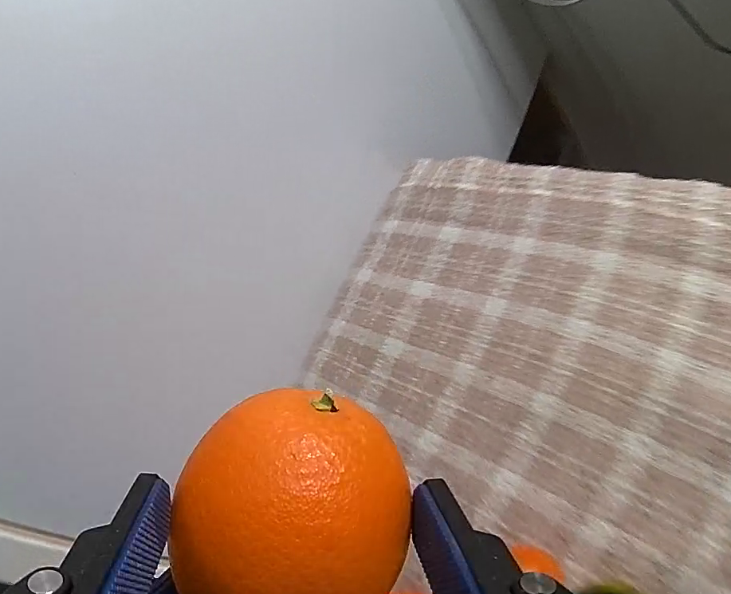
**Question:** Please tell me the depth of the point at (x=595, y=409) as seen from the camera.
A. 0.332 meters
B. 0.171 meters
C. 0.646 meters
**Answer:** B

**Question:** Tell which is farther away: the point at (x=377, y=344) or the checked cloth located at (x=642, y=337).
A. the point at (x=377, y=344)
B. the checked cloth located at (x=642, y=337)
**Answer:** A

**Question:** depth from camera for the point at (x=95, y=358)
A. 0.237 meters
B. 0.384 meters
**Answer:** A

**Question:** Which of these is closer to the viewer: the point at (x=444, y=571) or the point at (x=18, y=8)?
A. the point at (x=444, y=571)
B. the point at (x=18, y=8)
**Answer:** A

